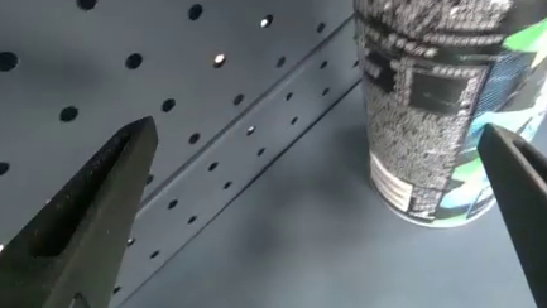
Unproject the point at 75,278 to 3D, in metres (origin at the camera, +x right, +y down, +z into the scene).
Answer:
(-0.038, 0.024, 0.080)

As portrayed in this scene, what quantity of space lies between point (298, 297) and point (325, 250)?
2.6cm

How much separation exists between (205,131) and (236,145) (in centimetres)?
2.6

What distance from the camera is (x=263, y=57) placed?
0.556 feet

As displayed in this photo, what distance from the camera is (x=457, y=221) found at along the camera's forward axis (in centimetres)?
18.7

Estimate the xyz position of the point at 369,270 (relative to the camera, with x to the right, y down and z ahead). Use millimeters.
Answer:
(47, 57, 201)

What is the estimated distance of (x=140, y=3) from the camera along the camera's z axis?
0.116 m

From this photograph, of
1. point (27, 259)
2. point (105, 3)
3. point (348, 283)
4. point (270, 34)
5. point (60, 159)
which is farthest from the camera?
point (348, 283)

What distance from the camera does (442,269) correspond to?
195mm

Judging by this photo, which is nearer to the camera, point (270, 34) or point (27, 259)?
point (27, 259)

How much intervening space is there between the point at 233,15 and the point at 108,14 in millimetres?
45

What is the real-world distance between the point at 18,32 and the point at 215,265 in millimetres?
147

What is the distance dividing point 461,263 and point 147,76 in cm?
16.4

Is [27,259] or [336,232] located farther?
[336,232]

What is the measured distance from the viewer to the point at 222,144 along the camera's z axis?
187 mm

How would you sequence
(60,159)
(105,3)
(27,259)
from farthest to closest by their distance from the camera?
(60,159) > (105,3) > (27,259)

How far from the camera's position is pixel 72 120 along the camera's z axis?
12.5 cm

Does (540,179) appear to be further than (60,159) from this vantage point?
No

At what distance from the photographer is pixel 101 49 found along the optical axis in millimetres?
117

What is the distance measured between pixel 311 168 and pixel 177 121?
0.094m

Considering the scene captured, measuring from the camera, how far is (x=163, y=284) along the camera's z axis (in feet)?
0.703

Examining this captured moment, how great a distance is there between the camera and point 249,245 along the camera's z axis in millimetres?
216

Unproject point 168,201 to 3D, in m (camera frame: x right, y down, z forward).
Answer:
(-0.046, 0.021, 0.186)
